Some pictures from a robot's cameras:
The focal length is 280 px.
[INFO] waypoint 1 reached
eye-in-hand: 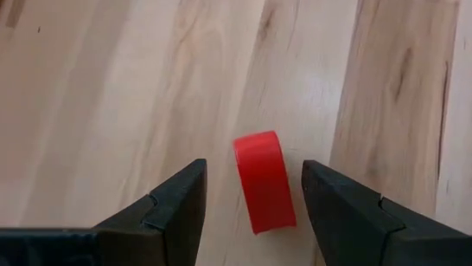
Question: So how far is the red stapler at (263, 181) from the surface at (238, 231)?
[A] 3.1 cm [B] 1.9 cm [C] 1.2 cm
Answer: [A]

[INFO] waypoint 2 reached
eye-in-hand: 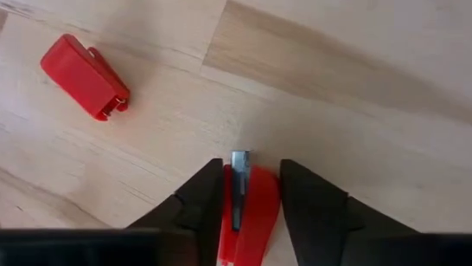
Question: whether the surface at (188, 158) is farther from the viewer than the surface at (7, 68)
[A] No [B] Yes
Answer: [A]

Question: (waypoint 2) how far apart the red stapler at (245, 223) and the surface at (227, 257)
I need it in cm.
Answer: 1.4 cm.

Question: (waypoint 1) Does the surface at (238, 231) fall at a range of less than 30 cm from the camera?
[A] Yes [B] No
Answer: [A]

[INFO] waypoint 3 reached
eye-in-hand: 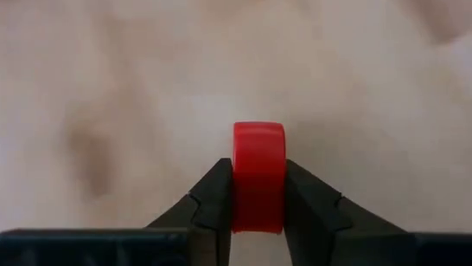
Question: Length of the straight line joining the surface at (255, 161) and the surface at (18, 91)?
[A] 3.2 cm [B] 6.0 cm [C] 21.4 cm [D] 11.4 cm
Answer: [D]

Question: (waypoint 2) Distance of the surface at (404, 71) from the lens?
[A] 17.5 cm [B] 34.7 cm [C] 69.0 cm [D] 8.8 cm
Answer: [D]

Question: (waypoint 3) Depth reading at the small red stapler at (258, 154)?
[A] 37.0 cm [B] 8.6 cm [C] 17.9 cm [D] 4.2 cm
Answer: [B]

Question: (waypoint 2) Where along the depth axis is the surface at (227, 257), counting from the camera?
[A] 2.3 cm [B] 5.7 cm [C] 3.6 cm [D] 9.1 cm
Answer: [D]

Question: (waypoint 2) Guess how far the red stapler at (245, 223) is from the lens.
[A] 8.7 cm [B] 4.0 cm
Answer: [A]

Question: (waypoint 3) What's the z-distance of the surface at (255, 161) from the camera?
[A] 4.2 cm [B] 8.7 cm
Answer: [B]

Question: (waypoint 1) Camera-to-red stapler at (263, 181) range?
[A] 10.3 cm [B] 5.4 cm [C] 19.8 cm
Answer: [A]

